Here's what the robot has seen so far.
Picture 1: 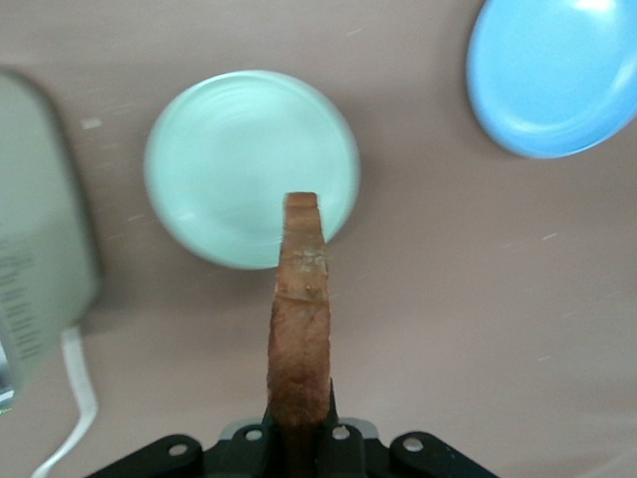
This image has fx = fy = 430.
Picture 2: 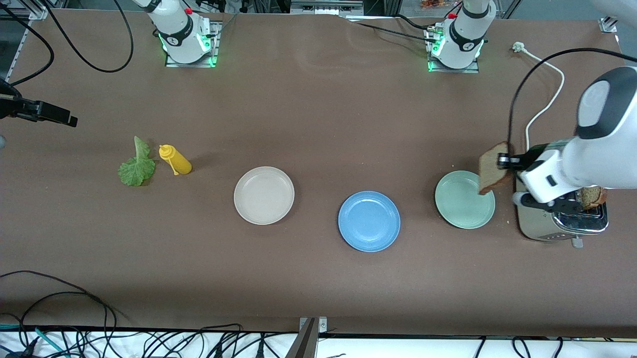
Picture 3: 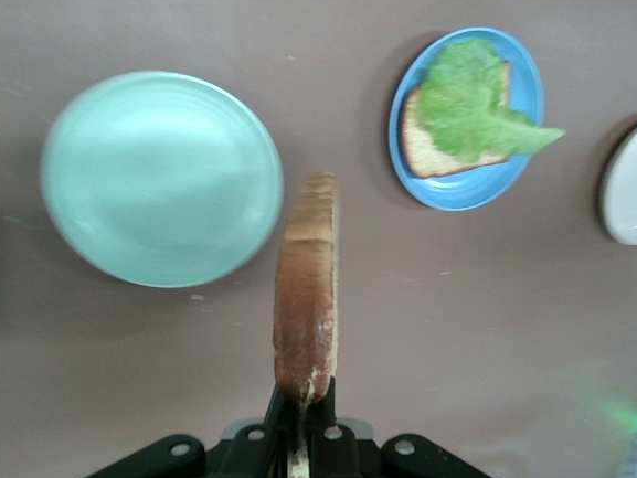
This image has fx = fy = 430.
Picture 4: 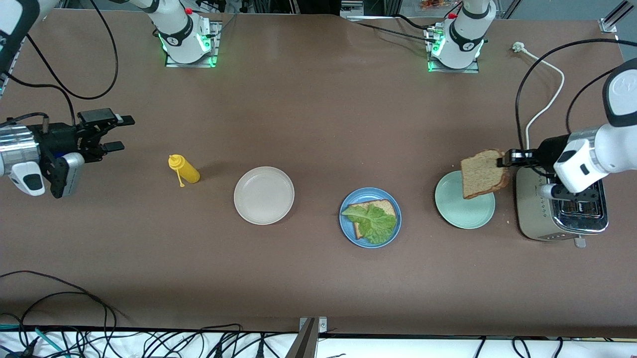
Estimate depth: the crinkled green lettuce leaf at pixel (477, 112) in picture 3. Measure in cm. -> Depth: 44.3 cm.
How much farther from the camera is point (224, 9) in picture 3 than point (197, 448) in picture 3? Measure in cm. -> Depth difference is 26.8 cm.
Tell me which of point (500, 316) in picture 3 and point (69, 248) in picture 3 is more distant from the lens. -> Point (500, 316) in picture 3.
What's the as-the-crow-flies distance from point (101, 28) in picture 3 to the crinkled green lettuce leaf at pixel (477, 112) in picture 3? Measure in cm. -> 35.9 cm
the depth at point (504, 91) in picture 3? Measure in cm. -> It's 46.8 cm away.
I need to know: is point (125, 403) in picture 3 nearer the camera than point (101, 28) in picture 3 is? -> no
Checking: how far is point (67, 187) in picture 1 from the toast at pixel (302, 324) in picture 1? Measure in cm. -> Roughly 37.8 cm in a straight line.
